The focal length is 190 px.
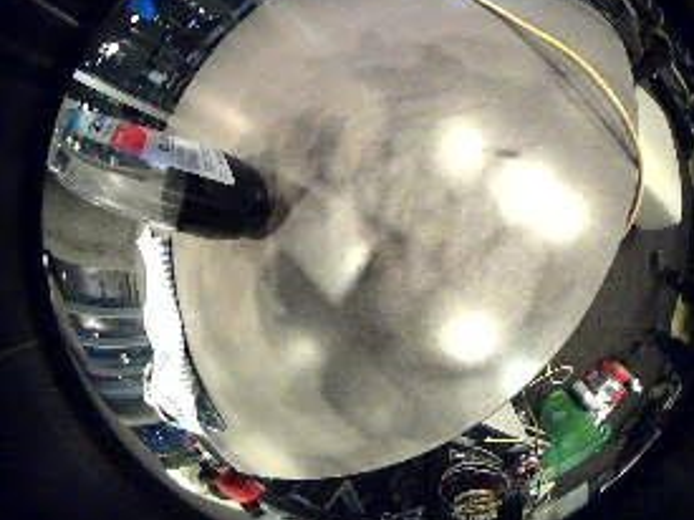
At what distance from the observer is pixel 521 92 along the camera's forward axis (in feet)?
0.158

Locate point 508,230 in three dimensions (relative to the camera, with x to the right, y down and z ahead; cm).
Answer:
(7.0, -1.0, 6.4)

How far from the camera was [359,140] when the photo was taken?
0.095 m

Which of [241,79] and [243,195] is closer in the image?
[243,195]

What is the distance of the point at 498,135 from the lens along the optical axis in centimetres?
6.0

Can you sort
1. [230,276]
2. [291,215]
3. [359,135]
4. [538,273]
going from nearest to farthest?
[538,273], [359,135], [291,215], [230,276]

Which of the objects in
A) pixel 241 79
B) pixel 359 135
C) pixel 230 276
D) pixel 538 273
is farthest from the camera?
pixel 241 79

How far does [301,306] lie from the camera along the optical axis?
0.383 ft

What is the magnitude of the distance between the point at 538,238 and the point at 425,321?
0.066 metres

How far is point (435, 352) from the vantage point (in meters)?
0.083

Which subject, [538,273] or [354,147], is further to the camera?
[354,147]

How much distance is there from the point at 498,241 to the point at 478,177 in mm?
31

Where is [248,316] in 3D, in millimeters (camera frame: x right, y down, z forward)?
(-77, 46, 144)

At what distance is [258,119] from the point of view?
0.141 metres

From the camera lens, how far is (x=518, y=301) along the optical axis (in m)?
0.064

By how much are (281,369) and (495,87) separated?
0.229m

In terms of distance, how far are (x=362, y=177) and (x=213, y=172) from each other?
0.270 ft

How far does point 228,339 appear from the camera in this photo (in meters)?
0.163

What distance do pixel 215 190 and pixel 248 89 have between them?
0.184m

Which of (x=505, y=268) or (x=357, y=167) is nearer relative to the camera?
(x=505, y=268)

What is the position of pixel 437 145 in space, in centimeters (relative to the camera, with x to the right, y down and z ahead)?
(4.4, -5.6, 7.5)

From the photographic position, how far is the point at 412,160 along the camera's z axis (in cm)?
8.2

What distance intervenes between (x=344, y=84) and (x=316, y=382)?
0.661ft
